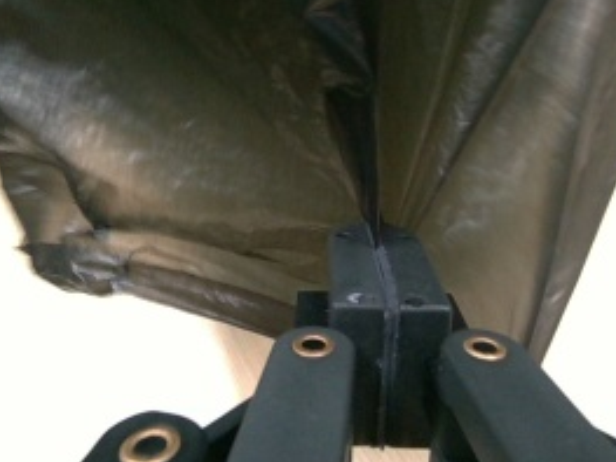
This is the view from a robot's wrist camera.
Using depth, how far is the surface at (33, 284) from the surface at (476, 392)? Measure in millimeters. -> My estimate is 254 millimeters.
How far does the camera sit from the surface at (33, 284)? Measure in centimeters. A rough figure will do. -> About 26 centimeters.
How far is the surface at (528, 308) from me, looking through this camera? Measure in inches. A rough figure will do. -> The camera is 7 inches from the surface at (528, 308).
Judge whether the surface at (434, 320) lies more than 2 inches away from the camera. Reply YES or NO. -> YES
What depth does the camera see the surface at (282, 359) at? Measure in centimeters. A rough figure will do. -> Somewhere near 7 centimeters.
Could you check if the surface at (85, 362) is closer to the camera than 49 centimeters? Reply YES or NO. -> YES
